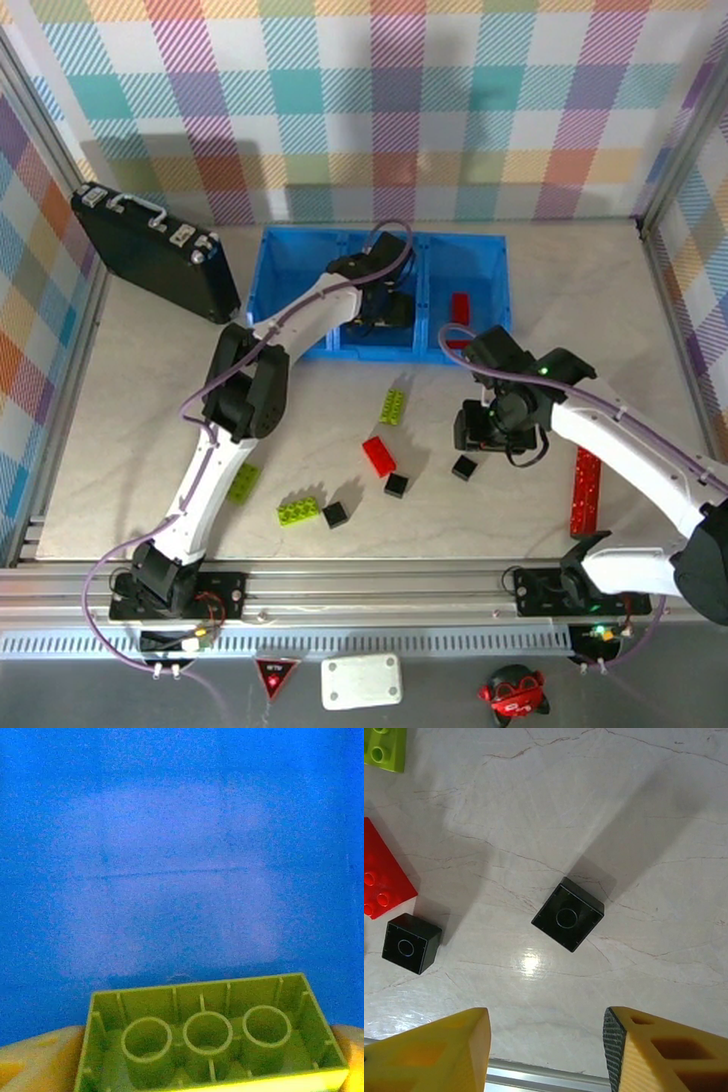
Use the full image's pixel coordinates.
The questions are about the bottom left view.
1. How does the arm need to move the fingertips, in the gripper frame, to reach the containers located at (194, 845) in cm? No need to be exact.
left by 0, then up by 5, then forward by 4
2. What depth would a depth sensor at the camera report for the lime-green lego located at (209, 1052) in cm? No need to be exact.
8
